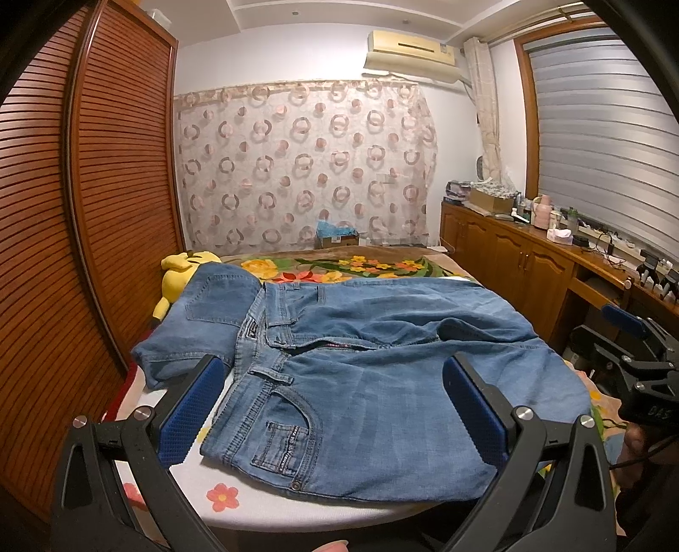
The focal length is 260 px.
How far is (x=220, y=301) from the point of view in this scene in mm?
436

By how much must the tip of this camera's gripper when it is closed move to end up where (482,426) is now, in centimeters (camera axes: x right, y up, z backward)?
(5.2, -1.3, 6.0)

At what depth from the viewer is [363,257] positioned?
60.01 inches

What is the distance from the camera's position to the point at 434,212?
7.419 ft

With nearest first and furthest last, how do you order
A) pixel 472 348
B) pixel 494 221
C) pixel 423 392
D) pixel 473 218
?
pixel 423 392, pixel 472 348, pixel 494 221, pixel 473 218

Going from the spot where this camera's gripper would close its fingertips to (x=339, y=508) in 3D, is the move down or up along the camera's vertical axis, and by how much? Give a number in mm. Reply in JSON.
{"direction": "down", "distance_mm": 172}

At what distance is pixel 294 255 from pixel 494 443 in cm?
153.8

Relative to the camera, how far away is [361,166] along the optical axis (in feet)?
6.629

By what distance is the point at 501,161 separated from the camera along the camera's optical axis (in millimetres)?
1695

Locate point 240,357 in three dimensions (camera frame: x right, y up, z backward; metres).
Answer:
(-0.131, -0.100, -0.352)

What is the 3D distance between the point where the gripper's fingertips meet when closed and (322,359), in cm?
21.8

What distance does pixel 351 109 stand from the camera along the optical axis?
180.4 centimetres

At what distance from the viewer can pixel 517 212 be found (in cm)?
152.1

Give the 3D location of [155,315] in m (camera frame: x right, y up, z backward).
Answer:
(-0.729, -0.116, -0.900)

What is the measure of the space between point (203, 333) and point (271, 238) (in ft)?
6.302

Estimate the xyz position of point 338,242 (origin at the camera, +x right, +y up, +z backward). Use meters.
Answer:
(0.045, 0.350, -2.043)

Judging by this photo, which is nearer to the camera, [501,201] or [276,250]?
[501,201]

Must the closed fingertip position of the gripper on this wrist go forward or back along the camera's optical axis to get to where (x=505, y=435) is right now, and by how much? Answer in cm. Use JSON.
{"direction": "back", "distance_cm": 7.3}

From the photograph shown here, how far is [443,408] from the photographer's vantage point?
10.75 inches

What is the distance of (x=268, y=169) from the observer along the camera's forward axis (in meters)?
1.947

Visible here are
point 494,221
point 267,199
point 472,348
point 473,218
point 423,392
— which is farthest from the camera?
point 267,199

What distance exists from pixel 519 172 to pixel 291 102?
190.3cm

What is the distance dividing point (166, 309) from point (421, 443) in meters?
1.074

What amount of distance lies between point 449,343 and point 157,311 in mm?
1060

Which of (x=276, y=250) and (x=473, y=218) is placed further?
(x=276, y=250)

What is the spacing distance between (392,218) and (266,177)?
113.1cm
